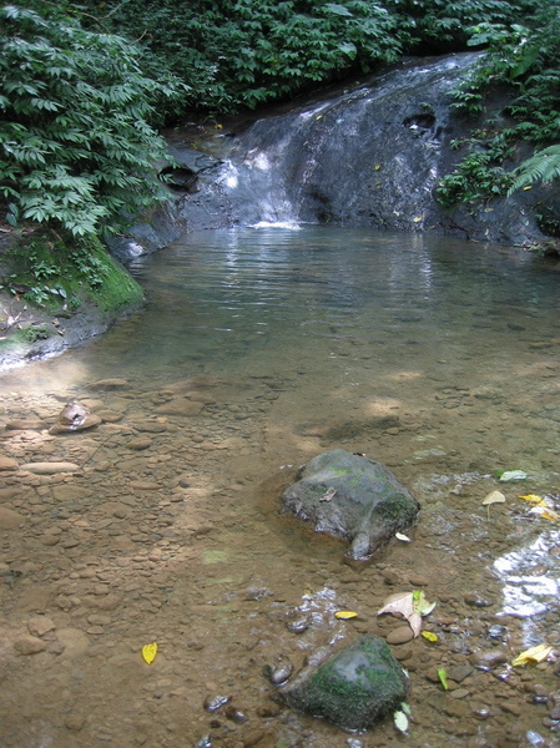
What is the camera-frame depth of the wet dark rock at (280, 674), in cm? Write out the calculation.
Opposite edges: (263, 671), (293, 671)
Physical size across the line of sight ≈ 9.4 cm
Size in the image = 293 - 263 = 30 px
Focal length ≈ 620 px
Distance from the camera = focal length · physical size / size in the image = 620 · 9.4 / 30 = 194.3 cm
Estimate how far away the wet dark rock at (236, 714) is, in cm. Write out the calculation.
Opposite edges: (224, 709), (246, 720)
Physical size across the line of sight ≈ 7.2 cm
Size in the image = √((246 - 224)² + (720 - 709)²) = 25 px
Distance from the camera = focal length · physical size / size in the image = 620 · 7.2 / 25 = 178.6 cm
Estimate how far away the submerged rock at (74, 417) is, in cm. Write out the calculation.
Opposite edges: (52, 424), (99, 424)
Physical size across the line of sight ≈ 26.7 cm
Size in the image = 99 - 52 = 47 px
Distance from the camera = focal length · physical size / size in the image = 620 · 26.7 / 47 = 352.2 cm
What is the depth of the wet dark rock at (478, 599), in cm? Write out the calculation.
Opposite edges: (464, 597), (492, 604)
Physical size across the line of sight ≈ 10.4 cm
Size in the image = √((492 - 464)² + (604 - 597)²) = 29 px
Distance from the camera = focal length · physical size / size in the image = 620 · 10.4 / 29 = 222.3 cm
